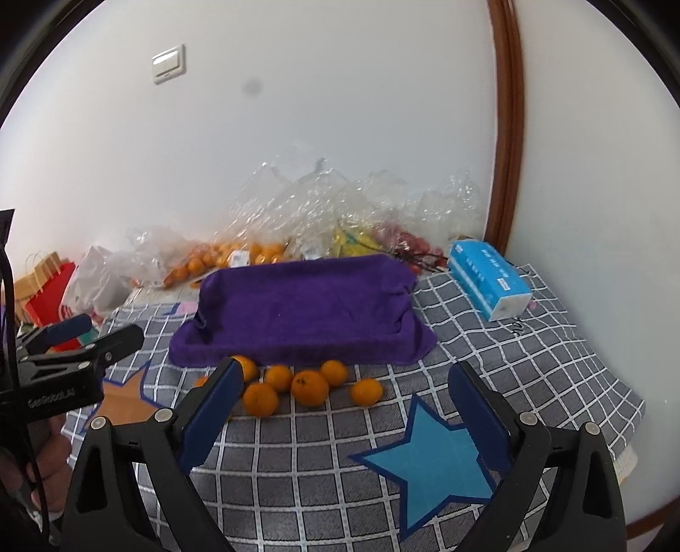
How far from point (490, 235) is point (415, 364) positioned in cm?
51.7

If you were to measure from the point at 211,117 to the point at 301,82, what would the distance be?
0.681 feet

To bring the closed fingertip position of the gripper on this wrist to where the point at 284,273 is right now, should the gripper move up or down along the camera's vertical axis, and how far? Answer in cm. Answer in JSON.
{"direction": "up", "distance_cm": 6.7}

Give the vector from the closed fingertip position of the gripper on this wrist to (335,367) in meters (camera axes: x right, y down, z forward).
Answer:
(-0.012, 0.058, 0.178)

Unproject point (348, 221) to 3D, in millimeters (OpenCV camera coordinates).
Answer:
(7, -134, 505)

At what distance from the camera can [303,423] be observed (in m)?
0.271

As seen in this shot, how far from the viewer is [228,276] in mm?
473

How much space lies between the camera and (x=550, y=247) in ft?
1.502

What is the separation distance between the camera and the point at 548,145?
381mm

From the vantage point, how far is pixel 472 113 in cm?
47.2

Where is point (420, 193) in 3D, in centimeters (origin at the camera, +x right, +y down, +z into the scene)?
(18.0, -22.8, 57.7)

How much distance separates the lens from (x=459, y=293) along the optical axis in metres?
0.423

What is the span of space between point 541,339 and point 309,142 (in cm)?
57.9

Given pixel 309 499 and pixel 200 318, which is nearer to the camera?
pixel 309 499

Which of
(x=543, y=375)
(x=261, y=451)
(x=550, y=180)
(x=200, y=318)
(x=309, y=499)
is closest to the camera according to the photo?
(x=309, y=499)

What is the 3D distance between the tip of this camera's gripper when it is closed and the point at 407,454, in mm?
181

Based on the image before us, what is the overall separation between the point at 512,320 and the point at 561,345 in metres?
0.102

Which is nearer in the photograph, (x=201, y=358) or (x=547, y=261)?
(x=201, y=358)

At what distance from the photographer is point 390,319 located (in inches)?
15.41

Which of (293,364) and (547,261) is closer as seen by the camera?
(293,364)

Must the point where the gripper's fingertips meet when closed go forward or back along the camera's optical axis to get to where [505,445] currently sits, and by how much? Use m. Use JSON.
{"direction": "back", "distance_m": 0.069}

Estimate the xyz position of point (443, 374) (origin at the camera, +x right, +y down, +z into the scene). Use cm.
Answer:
(12.3, 10.6, 30.1)

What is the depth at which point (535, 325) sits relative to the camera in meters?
0.352

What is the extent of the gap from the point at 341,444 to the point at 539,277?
542mm

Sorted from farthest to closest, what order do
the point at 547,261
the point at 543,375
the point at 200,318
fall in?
the point at 547,261 > the point at 200,318 > the point at 543,375

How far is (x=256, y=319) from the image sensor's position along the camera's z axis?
16.16 inches

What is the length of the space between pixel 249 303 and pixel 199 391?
1.243 feet
